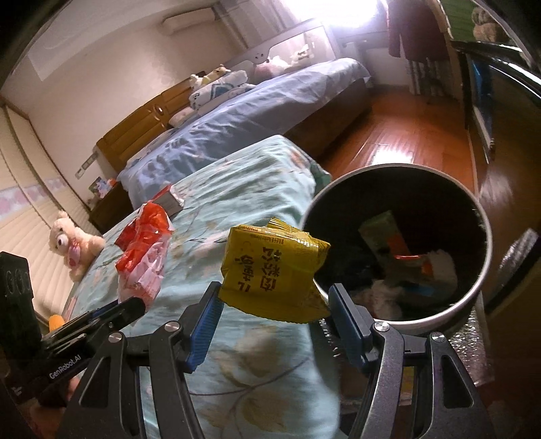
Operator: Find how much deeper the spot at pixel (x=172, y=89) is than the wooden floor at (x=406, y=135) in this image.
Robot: Approximately 982 millimetres
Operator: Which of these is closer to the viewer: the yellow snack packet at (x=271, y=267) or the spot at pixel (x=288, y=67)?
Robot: The yellow snack packet at (x=271, y=267)
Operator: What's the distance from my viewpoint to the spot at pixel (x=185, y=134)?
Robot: Approximately 661 millimetres
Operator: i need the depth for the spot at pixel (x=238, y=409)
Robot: Approximately 101 millimetres
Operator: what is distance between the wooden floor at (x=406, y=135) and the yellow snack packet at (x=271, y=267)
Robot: Approximately 1410 millimetres
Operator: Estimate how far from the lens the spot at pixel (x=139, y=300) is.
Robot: Approximately 141 millimetres
